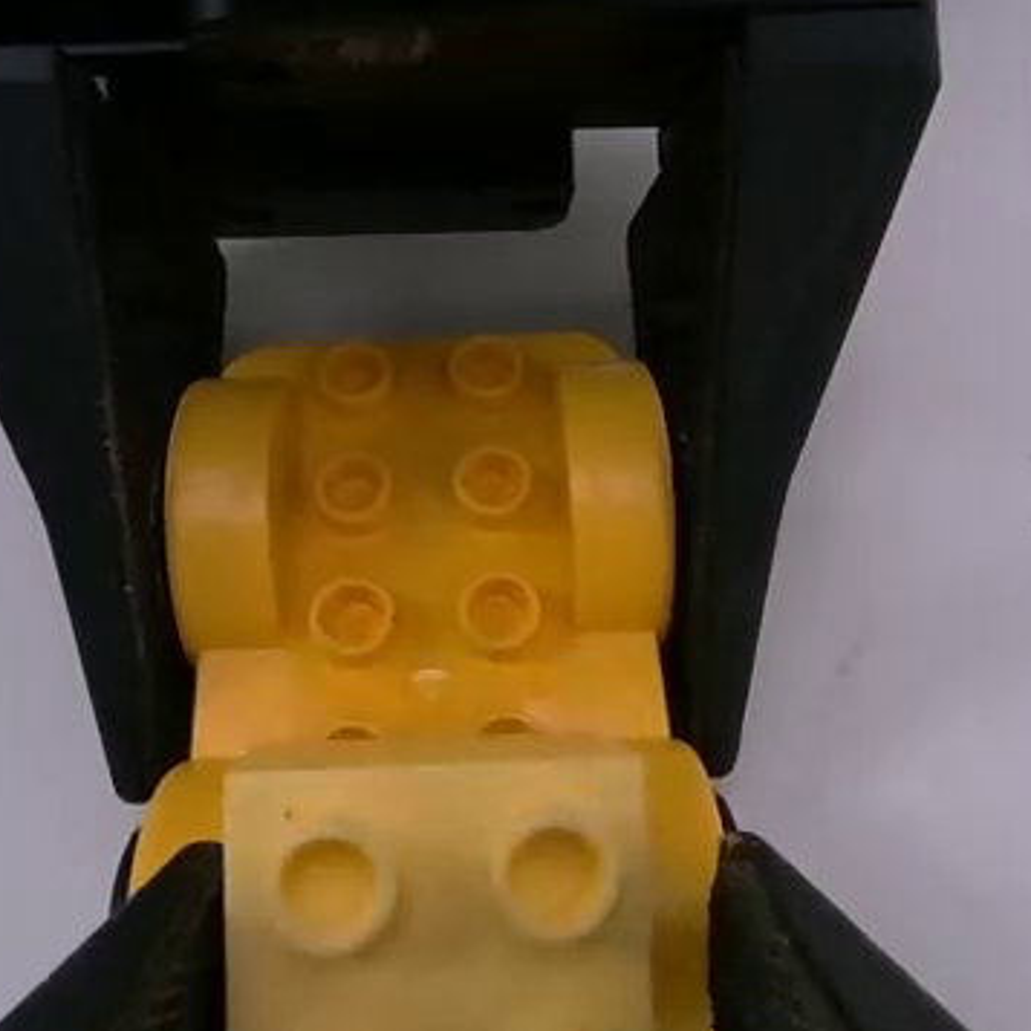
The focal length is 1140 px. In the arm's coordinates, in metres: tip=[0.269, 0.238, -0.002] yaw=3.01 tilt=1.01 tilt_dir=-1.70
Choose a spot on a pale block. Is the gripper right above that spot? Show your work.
Pale block: at (440, 963)
Spot straight below the gripper: (476, 902)
Gap right in the image ≈ -0.002 m
Gap up in the image ≈ -0.006 m
Image right, in the arm's axes = (cos(yaw), sin(yaw)) = (cos(3.01), sin(3.01)) = (-0.991, 0.131)
Image up, in the arm's axes = (-sin(yaw), cos(yaw)) = (-0.131, -0.991)
Move = gap right × image right + gap up × image up = -0.002 × (-0.991, 0.131) + (-0.006) × (-0.131, -0.991) = (0.003, 0.006) m
Target = tip + move = (0.269, 0.238) + (0.003, 0.006) = (0.272, 0.244) m
Length of the move = √(0.003² + 0.006²) = 0.007 m
Lined up (within 0.02 m)? 0.007 < 0.02, so yes
